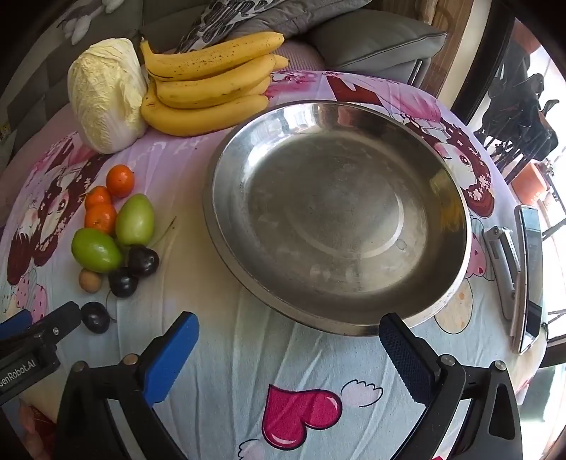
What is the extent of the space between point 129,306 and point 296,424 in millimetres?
153

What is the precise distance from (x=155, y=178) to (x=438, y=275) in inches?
11.03

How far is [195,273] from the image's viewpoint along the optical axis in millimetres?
152

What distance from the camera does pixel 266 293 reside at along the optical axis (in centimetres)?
12.0

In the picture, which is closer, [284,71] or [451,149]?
[451,149]

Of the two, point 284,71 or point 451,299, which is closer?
point 451,299

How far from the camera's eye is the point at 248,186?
0.182 metres

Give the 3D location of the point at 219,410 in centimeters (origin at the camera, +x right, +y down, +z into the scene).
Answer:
(-4.5, 10.7, 11.0)

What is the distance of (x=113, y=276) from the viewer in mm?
133

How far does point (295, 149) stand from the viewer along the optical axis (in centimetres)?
20.5

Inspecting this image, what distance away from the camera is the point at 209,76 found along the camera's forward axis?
0.188 meters

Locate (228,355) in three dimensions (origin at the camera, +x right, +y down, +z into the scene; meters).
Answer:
(-0.039, 0.069, 0.128)

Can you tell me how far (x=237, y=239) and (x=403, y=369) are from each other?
0.128 metres

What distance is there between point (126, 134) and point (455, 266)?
1.246 ft

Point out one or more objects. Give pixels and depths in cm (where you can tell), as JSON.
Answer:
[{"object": "phone", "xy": [529, 276]}, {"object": "big shiny metal bowl", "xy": [439, 283], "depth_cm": 13.2}]

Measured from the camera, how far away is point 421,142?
0.179 m

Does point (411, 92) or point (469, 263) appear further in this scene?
point (411, 92)

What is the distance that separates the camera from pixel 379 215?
0.178m
